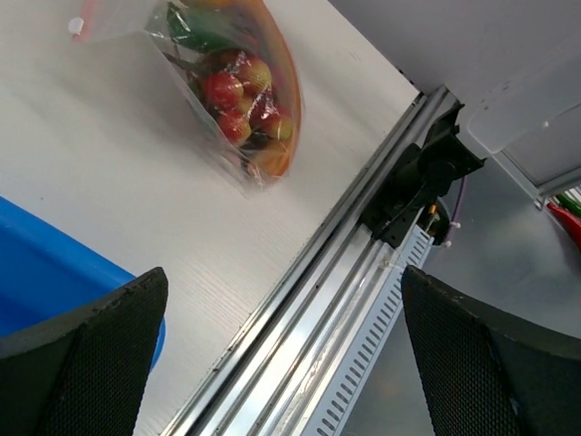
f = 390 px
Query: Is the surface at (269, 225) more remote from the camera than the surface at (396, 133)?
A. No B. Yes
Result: A
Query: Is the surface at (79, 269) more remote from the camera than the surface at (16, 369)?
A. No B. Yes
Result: B
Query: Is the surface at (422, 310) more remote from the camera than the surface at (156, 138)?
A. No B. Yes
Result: A
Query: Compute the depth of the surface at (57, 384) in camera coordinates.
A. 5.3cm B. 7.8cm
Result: B
